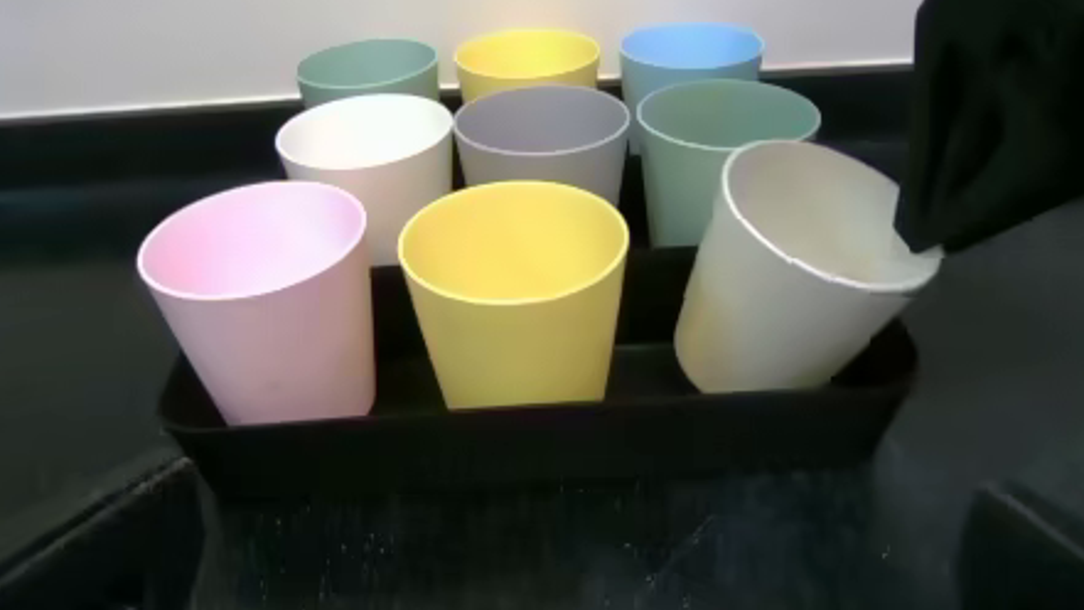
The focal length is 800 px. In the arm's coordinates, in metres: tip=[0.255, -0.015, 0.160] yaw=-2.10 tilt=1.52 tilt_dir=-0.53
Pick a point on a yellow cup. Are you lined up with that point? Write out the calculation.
Yellow cup: at (514, 244)
Spot straight below the gripper: below the image
Gap right in the image ≈ -0.024 m
Gap up in the image ≈ 0.195 m
Image right, in the arm's axes = (cos(yaw), sin(yaw)) = (cos(-2.10), sin(-2.10)) = (-0.505, -0.863)
Image up, in the arm's axes = (-sin(yaw), cos(yaw)) = (0.863, -0.505)
Move = gap right × image right + gap up × image up = -0.024 × (-0.505, -0.863) + 0.195 × (0.863, -0.505) = (0.180, -0.078) m
Goal = tip + move = (0.255, -0.015) + (0.180, -0.078) = (0.435, -0.093) m
Length of the move = √(0.180² + (-0.078)²) = 0.196 m
Lined up (within 0.02 m)? 0.196 ≥ 0.02, so no
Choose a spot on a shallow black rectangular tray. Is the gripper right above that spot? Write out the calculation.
Shallow black rectangular tray: at (662, 429)
Spot straight below the gripper: below the image
Gap right in the image ≈ 0.028 m
Gap up in the image ≈ 0.142 m
Image right, in the arm's axes = (cos(yaw), sin(yaw)) = (cos(-2.10), sin(-2.10)) = (-0.505, -0.863)
Image up, in the arm's axes = (-sin(yaw), cos(yaw)) = (0.863, -0.505)
Move = gap right × image right + gap up × image up = 0.028 × (-0.505, -0.863) + 0.142 × (0.863, -0.505) = (0.108, -0.096) m
Goal = tip + move = (0.255, -0.015) + (0.108, -0.096) = (0.363, -0.111) m
Length of the move = √(0.108² + (-0.096)²) = 0.144 m
Lined up (within 0.02 m)? 0.144 ≥ 0.02, so no
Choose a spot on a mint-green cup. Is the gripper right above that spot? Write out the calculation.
Mint-green cup: at (706, 119)
Spot straight below the gripper: below the image
Gap right in the image ≈ 0.057 m
Gap up in the image ≈ 0.286 m
Image right, in the arm's axes = (cos(yaw), sin(yaw)) = (cos(-2.10), sin(-2.10)) = (-0.505, -0.863)
Image up, in the arm's axes = (-sin(yaw), cos(yaw)) = (0.863, -0.505)
Move = gap right × image right + gap up × image up = 0.057 × (-0.505, -0.863) + 0.286 × (0.863, -0.505) = (0.218, -0.194) m
Goal = tip + move = (0.255, -0.015) + (0.218, -0.194) = (0.473, -0.209) m
Length of the move = √(0.218² + (-0.194)²) = 0.292 m
Lined up (within 0.02 m)? 0.292 ≥ 0.02, so no
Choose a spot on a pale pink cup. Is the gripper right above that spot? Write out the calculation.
Pale pink cup: at (251, 264)
Spot straight below the gripper: below the image
Gap right in the image ≈ -0.124 m
Gap up in the image ≈ 0.190 m
Image right, in the arm's axes = (cos(yaw), sin(yaw)) = (cos(-2.10), sin(-2.10)) = (-0.505, -0.863)
Image up, in the arm's axes = (-sin(yaw), cos(yaw)) = (0.863, -0.505)
Move = gap right × image right + gap up × image up = -0.124 × (-0.505, -0.863) + 0.190 × (0.863, -0.505) = (0.227, 0.011) m
Goal = tip + move = (0.255, -0.015) + (0.227, 0.011) = (0.482, -0.004) m
Length of the move = √(0.227² + 0.011²) = 0.227 m
Lined up (within 0.02 m)? 0.227 ≥ 0.02, so no
